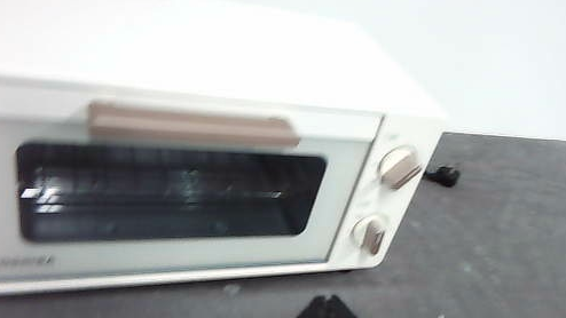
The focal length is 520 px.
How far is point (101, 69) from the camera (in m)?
0.329
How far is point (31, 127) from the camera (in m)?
0.323
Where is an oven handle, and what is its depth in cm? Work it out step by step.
Position in the image: (112, 121)
Endpoints: (89, 118), (295, 132)
Size in the image = √((295 - 89)² + (132 - 118)²) = 206 px
Actual size ≈ 13.1 cm
Depth = focal length · actual size / size in the image = 520 · 13.1 / 206 = 33.1 cm
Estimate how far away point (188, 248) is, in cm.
43.7
